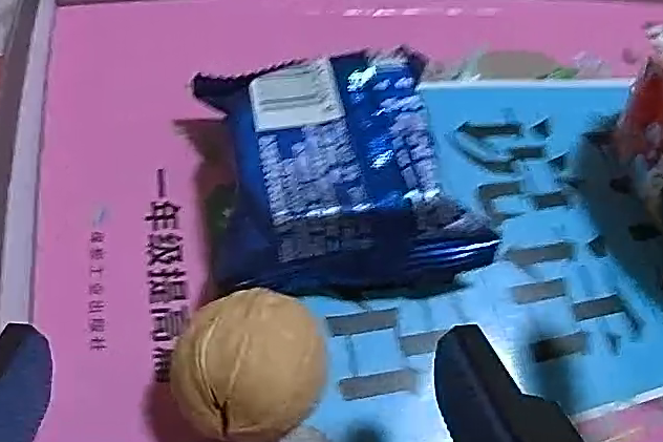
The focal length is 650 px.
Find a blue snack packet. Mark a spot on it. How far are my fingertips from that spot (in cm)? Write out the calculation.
Where the fingertips would meet: at (247, 331), depth ≈ 13.1 cm
Blue snack packet: at (343, 204), depth ≈ 14.8 cm
Ahead = object depth − fingertip depth = 14.8 − 13.1 = 1.7 cm
Right of the fingertips ≈ 2.2 cm
Down from the fingertips ≈ -2.5 cm
Distance = √(ahead² + right² + down²) = √(1.7² + 2.2² + (-2.5)²) = 3.7 cm
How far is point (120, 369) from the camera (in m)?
0.144
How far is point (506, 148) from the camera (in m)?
0.192
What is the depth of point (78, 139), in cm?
18.3
